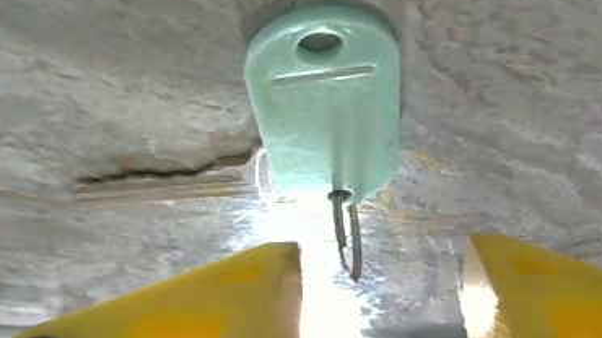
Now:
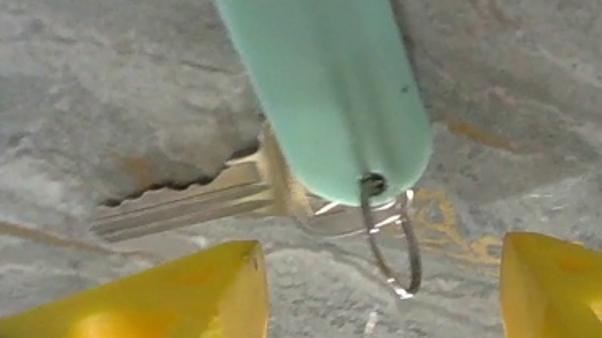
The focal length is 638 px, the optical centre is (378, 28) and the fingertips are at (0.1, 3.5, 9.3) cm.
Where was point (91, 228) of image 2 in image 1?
[67, 193]
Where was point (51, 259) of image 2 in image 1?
[17, 207]
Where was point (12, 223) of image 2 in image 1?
out of view
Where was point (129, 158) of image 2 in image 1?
[115, 154]
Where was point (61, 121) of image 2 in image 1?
[50, 127]
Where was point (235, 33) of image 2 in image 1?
[255, 102]
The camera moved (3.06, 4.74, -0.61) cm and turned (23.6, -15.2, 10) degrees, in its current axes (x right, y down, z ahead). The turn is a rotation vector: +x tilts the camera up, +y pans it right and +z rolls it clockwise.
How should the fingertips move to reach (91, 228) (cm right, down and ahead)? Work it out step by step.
Same point in image 1: (67, 193)
Lens distortion: small
With the camera's turn undone = (67, 193) rotated by (-23.6, 15.2, -10) degrees = (273, 543)
Parallax in y = 543 - 228 = 315 px
Pixels from centre = 543 - 28 = 515 px
Depth = (focal length · move down - pixels from centre · move ahead) / parallax = (638 · 4.74 - 515 · (-0.61)) / 315 = (3024.12 - (-314.15)) / 315 = 3338.27 / 315 = 10.6 cm
Right of the camera = (x - centre x) · depth / focal length = (91 - 378) · 10.6 / 638 = -4.8 cm
Down from the camera = (y - centre y) · depth / focal length = (228 - 28) · 10.6 / 638 = 3.3 cm
From the fingertips = (right, down, depth) - fingertips = (-4.8, 3.3, 10.6) - (0.1, 3.5, 9.3) = (-4.9, -0.2, 1.3) cm
Is that point where the fingertips would close? maybe
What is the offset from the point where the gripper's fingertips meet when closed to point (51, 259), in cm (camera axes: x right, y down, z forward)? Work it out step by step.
Same point in image 1: (17, 207)
Lens distortion: small
With the camera's turn undone = (17, 207) rotated by (-23.6, 15.2, -10) degrees = (222, 565)
Parallax in y = 565 - 259 = 306 px
Pixels from centre = 565 - 28 = 537 px
Depth = (focal length · move down - pixels from centre · move ahead) / parallax = (638 · 4.74 - 537 · (-0.61)) / 306 = (3024.12 - (-327.57)) / 306 = 3351.69 / 306 = 11.0 cm
Right of the camera = (x - centre x) · depth / focal length = (51 - 378) · 11.0 / 638 = -5.6 cm
Down from the camera = (y - centre y) · depth / focal length = (259 - 28) · 11.0 / 638 = 4.0 cm
From the fingertips = (right, down, depth) - fingertips = (-5.6, 4.0, 11.0) - (0.1, 3.5, 9.3) = (-5.7, 0.5, 1.7) cm
Is that point where the fingertips would close? no
